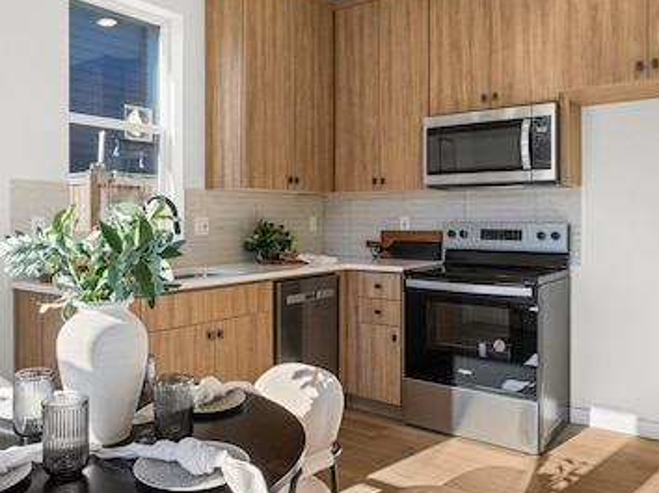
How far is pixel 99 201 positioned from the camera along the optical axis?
283 centimetres

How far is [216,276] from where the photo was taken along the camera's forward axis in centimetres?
326

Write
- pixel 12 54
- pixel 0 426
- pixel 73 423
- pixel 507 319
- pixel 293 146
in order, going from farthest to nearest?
pixel 293 146 → pixel 507 319 → pixel 12 54 → pixel 0 426 → pixel 73 423

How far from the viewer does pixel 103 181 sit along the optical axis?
2.83m

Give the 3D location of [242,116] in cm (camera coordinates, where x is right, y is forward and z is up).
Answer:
(-52, 357, 78)

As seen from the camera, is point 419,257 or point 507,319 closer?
point 507,319

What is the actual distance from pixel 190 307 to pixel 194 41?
172cm

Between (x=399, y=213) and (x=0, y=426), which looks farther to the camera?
(x=399, y=213)

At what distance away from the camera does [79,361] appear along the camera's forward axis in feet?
4.05

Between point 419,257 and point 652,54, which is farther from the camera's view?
point 419,257

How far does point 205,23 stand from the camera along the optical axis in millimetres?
3682

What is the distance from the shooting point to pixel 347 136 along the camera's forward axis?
4.28m

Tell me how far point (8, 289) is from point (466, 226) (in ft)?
8.91

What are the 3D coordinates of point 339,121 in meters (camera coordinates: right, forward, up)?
(0.06, 4.31, 0.89)

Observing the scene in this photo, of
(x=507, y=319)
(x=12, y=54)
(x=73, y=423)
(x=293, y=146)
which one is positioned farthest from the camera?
(x=293, y=146)

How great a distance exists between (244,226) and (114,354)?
2877mm

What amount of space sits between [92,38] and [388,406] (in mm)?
2739

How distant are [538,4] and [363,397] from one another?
2521 mm

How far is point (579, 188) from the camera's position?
3.66m

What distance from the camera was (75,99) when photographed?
3.10 metres

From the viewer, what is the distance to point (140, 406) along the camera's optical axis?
60.8 inches

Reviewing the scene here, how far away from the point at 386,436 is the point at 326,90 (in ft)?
7.61

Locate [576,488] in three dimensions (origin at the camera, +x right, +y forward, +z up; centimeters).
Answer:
(109, 286, -107)
